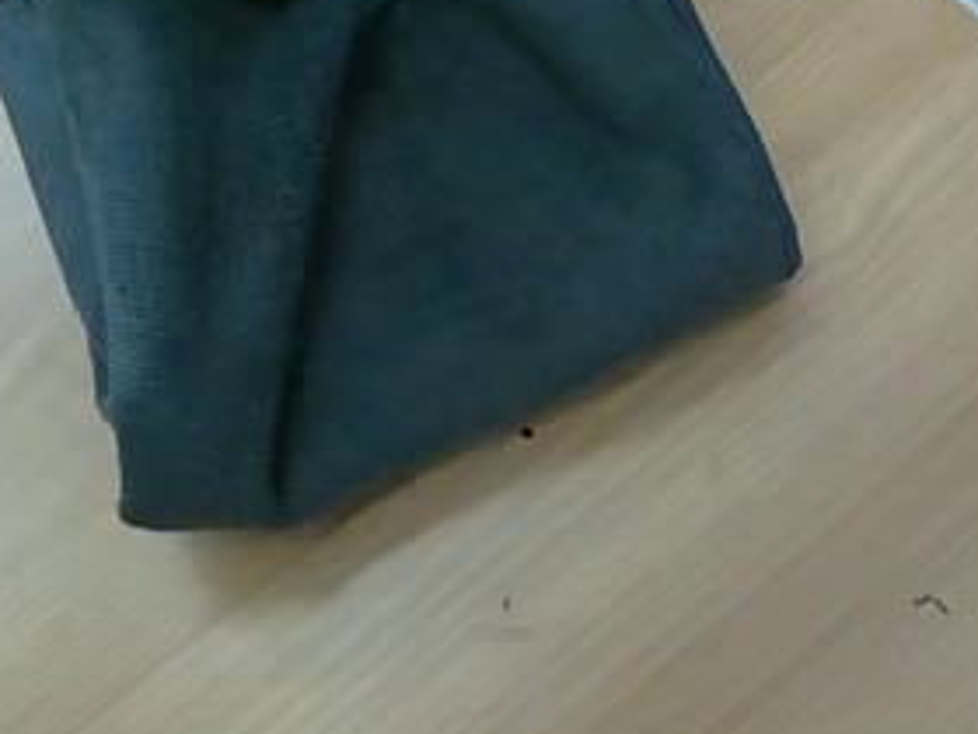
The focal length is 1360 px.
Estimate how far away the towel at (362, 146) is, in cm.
37.5
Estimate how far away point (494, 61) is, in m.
0.381
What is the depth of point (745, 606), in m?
0.360
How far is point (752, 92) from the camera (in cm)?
41.4
